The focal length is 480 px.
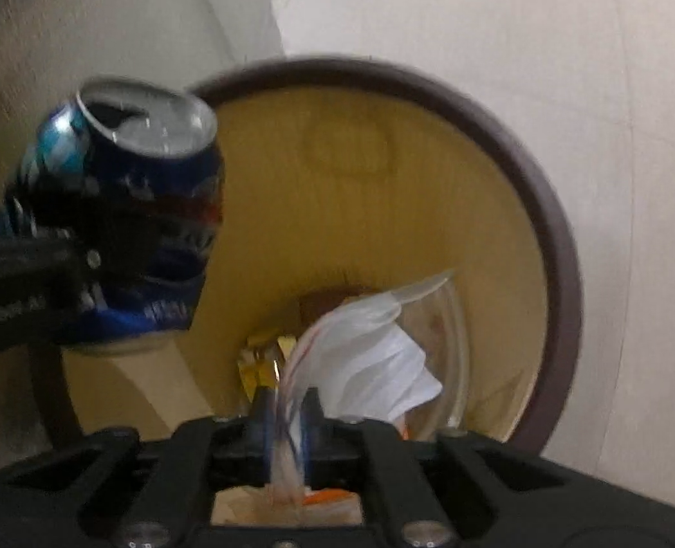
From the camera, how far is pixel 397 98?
23.0cm

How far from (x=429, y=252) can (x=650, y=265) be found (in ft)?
1.954

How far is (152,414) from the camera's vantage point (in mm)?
270

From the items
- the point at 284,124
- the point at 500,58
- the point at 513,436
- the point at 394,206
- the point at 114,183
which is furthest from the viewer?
the point at 500,58

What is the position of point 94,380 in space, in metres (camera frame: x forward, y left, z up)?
(0.220, 0.124, -0.055)

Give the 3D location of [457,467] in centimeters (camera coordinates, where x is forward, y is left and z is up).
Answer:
(7.8, -2.2, -3.4)

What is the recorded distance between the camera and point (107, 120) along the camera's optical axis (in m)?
0.140

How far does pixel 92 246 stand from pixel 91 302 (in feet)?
0.070

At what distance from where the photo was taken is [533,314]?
0.645ft

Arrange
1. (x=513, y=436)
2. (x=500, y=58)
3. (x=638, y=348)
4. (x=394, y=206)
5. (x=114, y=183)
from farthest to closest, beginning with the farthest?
(x=500, y=58) → (x=638, y=348) → (x=394, y=206) → (x=513, y=436) → (x=114, y=183)

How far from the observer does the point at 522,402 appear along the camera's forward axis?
17.5 centimetres

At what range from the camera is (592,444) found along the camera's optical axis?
1.981 feet

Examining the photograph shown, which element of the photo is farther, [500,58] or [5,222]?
[500,58]

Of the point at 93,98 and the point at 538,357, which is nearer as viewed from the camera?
the point at 93,98

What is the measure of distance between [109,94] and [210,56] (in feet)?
0.878

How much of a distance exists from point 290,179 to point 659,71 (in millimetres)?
1015

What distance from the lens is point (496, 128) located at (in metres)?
0.205

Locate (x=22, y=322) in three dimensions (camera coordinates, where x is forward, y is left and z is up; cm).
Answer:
(10.5, 8.2, -1.3)

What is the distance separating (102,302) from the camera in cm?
15.8

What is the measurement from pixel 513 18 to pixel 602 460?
2.943ft

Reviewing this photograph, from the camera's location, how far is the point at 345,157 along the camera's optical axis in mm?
283

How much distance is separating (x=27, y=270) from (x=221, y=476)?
0.243 ft
